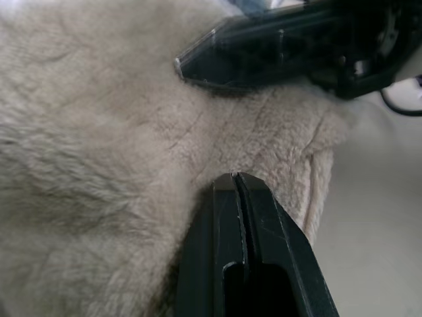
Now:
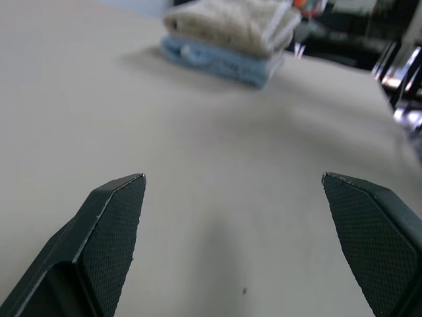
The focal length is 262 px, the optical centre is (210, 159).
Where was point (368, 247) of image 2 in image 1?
on the gripper
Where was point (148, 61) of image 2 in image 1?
out of view
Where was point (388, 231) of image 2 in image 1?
on the gripper
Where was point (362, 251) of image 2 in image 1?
on the gripper
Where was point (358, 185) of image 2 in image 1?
on the gripper
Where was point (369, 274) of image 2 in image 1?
on the gripper
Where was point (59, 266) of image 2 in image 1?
on the gripper
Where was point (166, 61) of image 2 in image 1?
out of view
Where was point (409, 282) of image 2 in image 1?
on the gripper
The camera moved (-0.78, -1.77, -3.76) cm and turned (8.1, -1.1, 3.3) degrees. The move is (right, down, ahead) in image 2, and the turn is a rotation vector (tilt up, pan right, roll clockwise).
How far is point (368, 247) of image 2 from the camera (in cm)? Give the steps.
Same point in image 1: it moves with the camera, so can't triangulate
Depth by eye ≈ 7.3 cm
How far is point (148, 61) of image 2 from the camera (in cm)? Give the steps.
Same point in image 1: out of view, so can't triangulate
Depth by eye ≈ 35.9 cm
